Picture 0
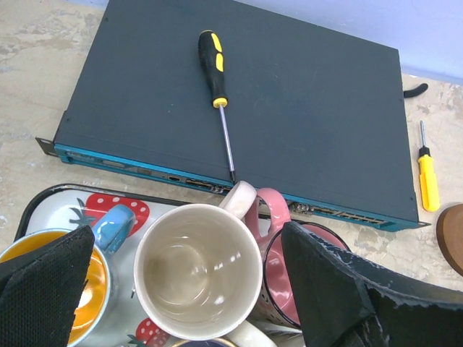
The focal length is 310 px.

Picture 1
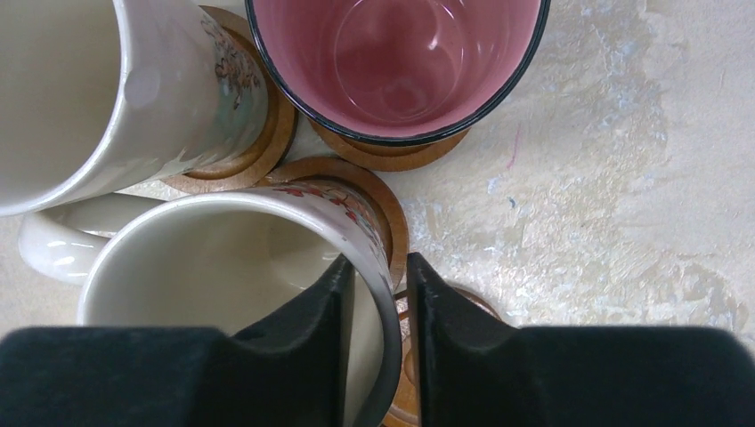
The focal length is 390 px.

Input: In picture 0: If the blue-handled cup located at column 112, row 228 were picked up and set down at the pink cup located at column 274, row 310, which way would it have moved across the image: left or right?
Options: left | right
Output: right
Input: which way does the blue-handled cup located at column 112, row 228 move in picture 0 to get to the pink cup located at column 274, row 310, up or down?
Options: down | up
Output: down
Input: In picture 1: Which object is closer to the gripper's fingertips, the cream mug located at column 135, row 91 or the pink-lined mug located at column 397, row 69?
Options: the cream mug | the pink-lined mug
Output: the cream mug
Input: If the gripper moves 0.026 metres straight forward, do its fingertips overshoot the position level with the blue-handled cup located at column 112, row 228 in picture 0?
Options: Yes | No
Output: No
